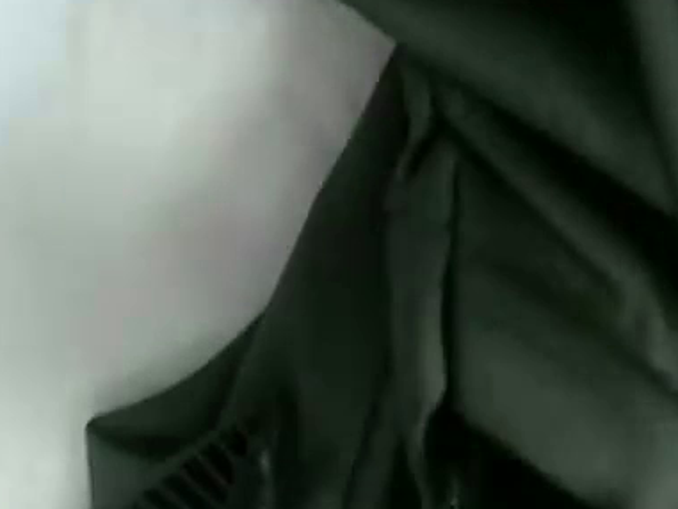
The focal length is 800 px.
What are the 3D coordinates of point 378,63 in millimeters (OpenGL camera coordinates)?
(6, 27, -118)

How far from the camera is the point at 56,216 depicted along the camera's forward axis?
0.124 m

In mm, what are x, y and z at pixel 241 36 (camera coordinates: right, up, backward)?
(-14, 31, -118)

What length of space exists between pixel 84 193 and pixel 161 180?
0.46 inches

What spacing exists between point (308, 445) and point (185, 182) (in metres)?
0.046

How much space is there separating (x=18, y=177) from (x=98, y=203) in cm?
1.2

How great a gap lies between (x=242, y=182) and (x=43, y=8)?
0.119ft

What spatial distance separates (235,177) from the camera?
12.3 cm

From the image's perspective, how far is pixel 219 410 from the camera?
12.9 centimetres

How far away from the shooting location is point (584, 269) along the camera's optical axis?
11.9cm

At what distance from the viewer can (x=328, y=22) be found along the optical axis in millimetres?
117

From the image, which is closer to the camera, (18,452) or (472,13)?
(472,13)

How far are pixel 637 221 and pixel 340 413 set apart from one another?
5.4 cm

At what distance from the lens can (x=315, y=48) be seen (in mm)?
118

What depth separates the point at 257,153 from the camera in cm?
12.2

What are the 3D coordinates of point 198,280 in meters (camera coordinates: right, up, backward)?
(-0.022, -0.004, -0.126)

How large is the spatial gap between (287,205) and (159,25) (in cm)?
3.1

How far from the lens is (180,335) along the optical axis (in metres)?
0.128

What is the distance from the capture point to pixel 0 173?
0.122 meters
